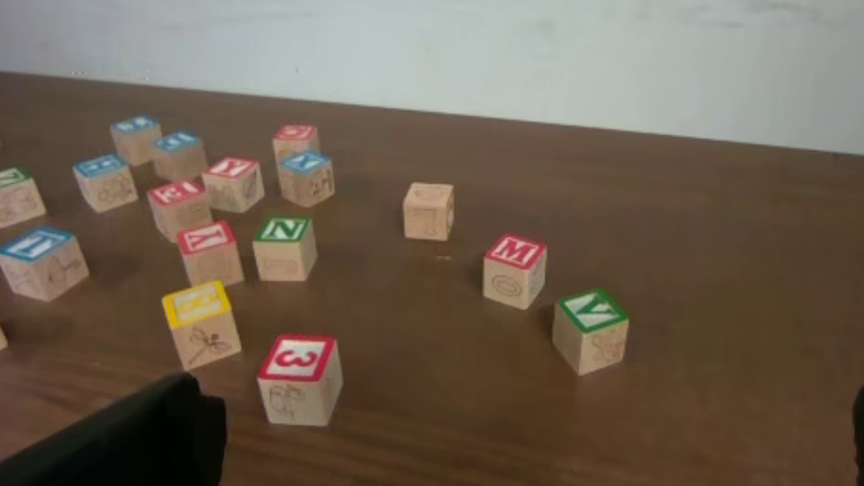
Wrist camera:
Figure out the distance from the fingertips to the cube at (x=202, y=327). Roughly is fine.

11 inches from the fingertips.

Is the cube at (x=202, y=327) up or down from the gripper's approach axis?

For pointing at the cube at (x=202, y=327), the required vertical shift in the tool frame is down.

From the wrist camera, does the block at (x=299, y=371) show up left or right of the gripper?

Left, judging by the image.

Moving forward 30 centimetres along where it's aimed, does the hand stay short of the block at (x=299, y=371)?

No.

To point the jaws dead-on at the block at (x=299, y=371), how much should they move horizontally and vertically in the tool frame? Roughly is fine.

The gripper should go 4 inches to the left and 5 inches down.

